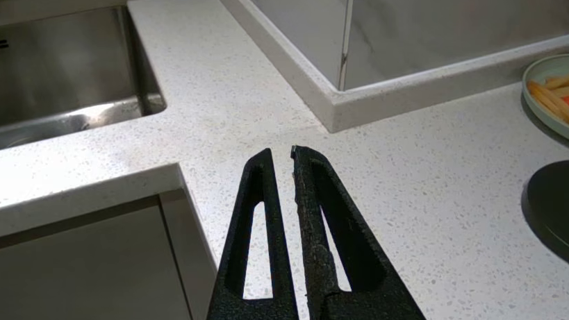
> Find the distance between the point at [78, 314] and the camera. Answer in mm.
Roughly 597 millimetres.
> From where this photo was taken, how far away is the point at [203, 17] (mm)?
Roughly 755 millimetres.
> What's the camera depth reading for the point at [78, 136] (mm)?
Roughly 517 millimetres.
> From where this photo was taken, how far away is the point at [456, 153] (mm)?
Roughly 494 millimetres.
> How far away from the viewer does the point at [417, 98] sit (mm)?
Roughly 542 millimetres.
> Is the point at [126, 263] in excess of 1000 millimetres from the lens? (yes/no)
No.
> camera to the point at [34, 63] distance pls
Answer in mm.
Roughly 824 millimetres.
